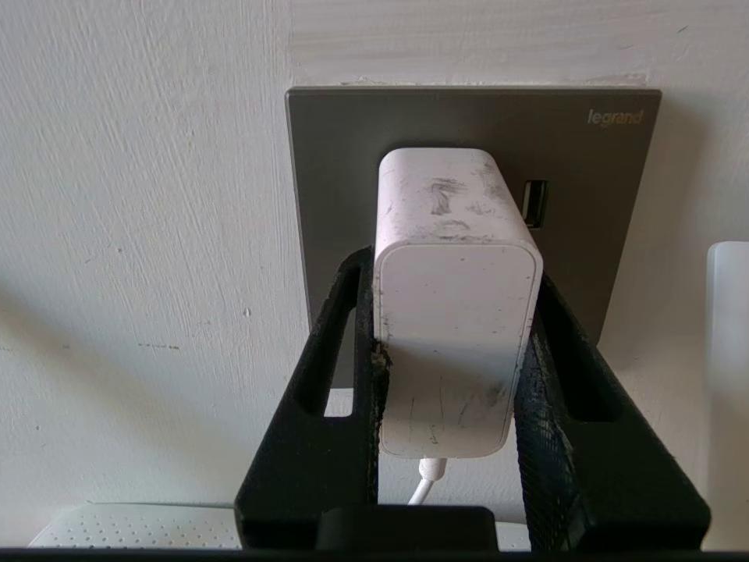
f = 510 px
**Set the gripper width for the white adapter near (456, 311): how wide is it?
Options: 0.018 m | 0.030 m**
0.030 m

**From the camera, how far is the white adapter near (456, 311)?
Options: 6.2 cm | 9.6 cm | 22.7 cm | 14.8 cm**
9.6 cm

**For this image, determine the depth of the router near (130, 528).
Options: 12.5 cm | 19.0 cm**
19.0 cm

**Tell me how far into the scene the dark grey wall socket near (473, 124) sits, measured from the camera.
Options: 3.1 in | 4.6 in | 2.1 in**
4.6 in

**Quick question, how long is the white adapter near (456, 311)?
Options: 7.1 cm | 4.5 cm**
7.1 cm

